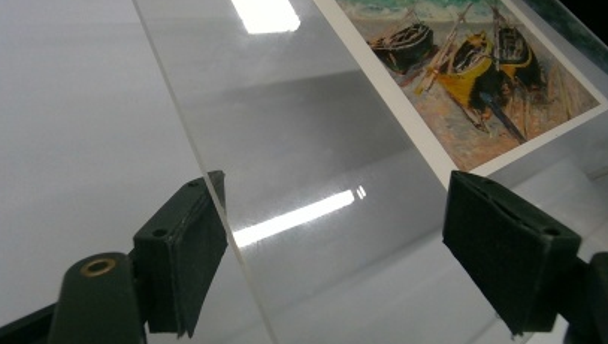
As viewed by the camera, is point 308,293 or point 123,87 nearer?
point 308,293

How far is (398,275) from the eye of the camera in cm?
16.5

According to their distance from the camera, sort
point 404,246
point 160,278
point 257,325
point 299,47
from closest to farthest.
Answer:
point 160,278 < point 257,325 < point 404,246 < point 299,47

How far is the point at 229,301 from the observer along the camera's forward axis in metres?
0.135

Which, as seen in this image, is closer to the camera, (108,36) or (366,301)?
(366,301)

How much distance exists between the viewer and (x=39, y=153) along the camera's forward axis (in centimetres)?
14.6

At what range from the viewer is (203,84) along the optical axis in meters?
0.199

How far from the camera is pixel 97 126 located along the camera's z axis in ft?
0.533

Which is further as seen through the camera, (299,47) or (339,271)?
(299,47)

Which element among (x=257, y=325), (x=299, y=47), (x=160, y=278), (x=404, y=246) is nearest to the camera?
(x=160, y=278)

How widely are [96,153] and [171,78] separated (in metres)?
0.065

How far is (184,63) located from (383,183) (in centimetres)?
14.5

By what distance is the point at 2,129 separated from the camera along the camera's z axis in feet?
0.484

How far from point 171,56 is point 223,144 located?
2.96 inches

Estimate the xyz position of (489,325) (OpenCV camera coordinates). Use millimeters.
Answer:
(95, 79, 165)

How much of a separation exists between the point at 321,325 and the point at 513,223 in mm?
95

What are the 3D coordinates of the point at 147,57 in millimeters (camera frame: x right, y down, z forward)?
(-97, -70, 198)

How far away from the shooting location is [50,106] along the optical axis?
0.527ft

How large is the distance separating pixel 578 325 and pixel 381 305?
0.316ft

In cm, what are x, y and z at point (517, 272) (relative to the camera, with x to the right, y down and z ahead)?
(4.9, 2.3, 7.4)

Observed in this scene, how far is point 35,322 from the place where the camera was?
2.32 inches

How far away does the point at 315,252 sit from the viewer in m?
0.159

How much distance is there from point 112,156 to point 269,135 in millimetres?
82
